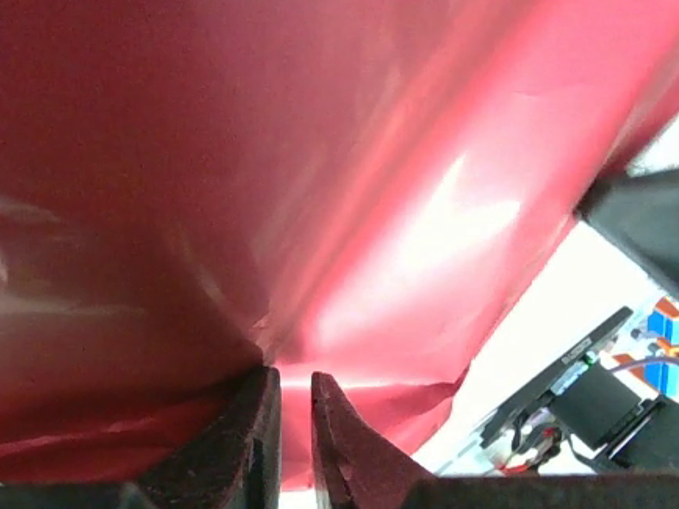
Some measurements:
Measured from the camera, the point at (276, 75) is ninety millimetres away.
The point at (276, 75) lies at a distance from the point at (125, 334) of about fifty millimetres.
Measured from the camera, the point at (374, 202) is one hundred thirty-five millimetres away.
The straight-line distance between the point at (412, 241) and the point at (373, 154) is forty-five millimetres.
Measured from the camera, the point at (202, 489) is seventy-four millimetres away.
By my estimate, the point at (373, 154) is one hundred twenty millimetres from the camera.
Comparing the point at (412, 241) with the point at (125, 334), the object at greater depth is the point at (412, 241).
The picture puts the point at (574, 85) at a depth of one hundred fifty-nine millimetres.
